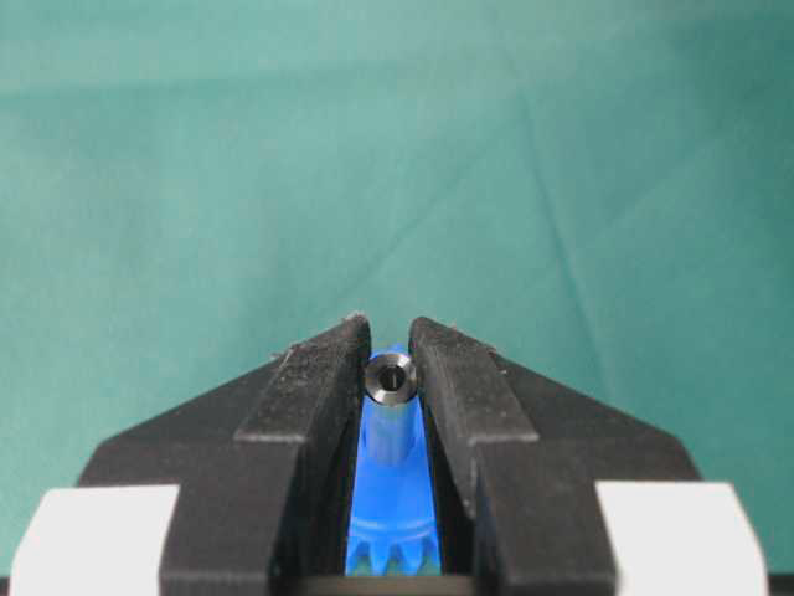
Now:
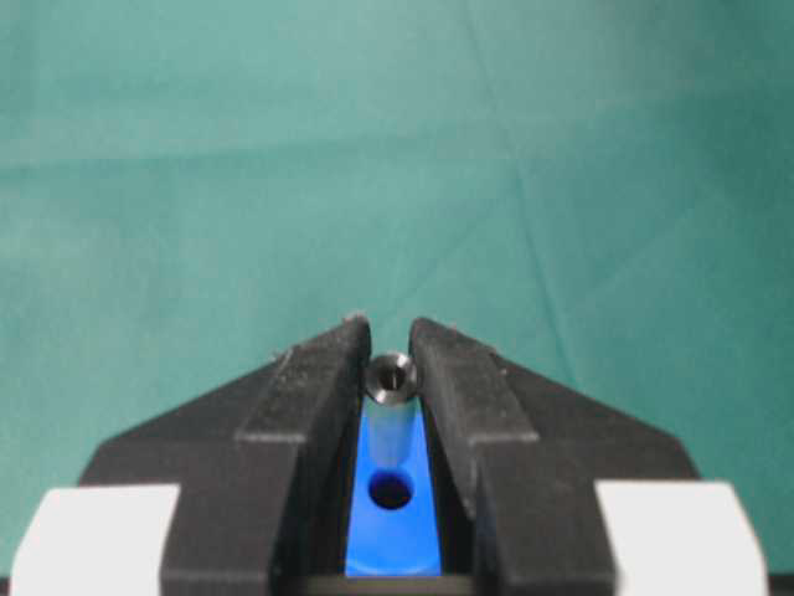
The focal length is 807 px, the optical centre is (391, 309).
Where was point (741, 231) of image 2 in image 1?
[764, 162]
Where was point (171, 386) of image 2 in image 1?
[152, 333]
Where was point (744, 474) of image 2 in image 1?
[768, 422]
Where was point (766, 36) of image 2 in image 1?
out of view
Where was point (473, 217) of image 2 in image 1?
[476, 149]
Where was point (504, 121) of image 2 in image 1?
[509, 44]
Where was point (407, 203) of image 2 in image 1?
[405, 134]
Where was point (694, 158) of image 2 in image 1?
[714, 83]
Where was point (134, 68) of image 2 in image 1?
out of view
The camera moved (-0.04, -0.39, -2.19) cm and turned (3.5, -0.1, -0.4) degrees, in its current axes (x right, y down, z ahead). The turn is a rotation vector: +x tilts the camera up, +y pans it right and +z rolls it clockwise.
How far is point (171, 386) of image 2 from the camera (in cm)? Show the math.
Match in image 1: (152, 333)
Lens distortion: small
Without the rotation = (152, 333) rotated by (-3.5, 0.1, 0.4) degrees = (152, 381)
Parallax in x = 152 − 171 = -19 px
Pixels from centre = 152 − 391 = -239 px
Depth = (focal length × move right − pixels from centre × move ahead) / parallax = (807 × (-0.04) − (-239) × (-2.19)) / (-19) = (-32.28 − 523.41) / (-19) = -555.69 / (-19) = 29.2 cm
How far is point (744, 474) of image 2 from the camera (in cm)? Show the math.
Match in image 1: (768, 422)
Lens distortion: small
Without the rotation = (768, 422) rotated by (-3.5, 0.1, 0.4) degrees = (773, 476)
Parallax in x = 773 − 744 = 29 px
Pixels from centre = 773 − 391 = 382 px
Depth = (focal length × move right − pixels from centre × move ahead) / parallax = (807 × (-0.04) − 382 × (-2.19)) / 29 = (-32.28 − (-836.58)) / 29 = 804.3 / 29 = 27.7 cm
